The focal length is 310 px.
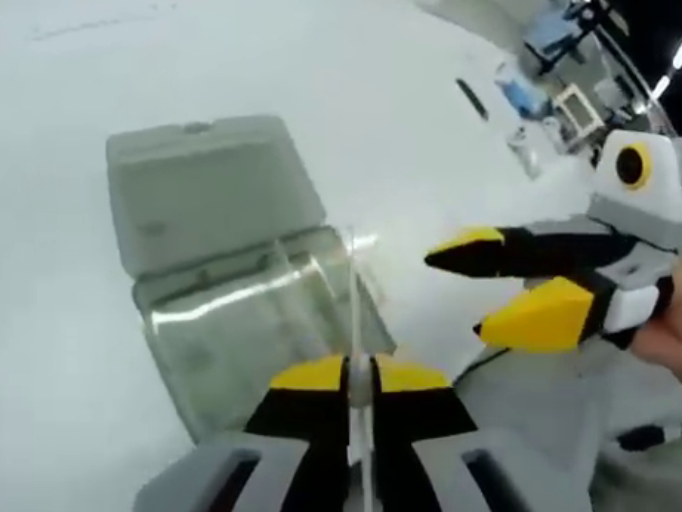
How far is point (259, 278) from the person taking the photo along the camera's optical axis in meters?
0.26

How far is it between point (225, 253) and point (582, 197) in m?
1.09

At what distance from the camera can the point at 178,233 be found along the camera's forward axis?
0.686 ft

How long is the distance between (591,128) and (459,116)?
0.82 meters

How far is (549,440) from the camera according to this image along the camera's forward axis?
0.671ft

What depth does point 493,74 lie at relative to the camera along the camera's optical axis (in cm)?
80.9

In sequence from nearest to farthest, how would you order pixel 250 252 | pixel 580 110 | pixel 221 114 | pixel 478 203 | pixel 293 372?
pixel 293 372 < pixel 250 252 < pixel 221 114 < pixel 478 203 < pixel 580 110

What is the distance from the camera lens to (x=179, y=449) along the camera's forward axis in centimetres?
17.7

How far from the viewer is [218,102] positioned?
292mm

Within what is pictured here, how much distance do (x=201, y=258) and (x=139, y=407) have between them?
4.91 inches

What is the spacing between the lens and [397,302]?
1.028 ft

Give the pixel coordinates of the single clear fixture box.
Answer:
(255, 321)

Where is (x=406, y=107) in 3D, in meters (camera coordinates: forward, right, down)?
(0.453, 0.103, -0.235)

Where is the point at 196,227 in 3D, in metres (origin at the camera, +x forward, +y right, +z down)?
(0.220, -0.110, -0.020)

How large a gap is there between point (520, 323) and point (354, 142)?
31.4 cm

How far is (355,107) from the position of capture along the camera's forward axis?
1.289ft

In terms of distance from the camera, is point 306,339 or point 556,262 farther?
point 306,339

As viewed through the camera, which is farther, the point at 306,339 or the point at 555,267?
the point at 306,339
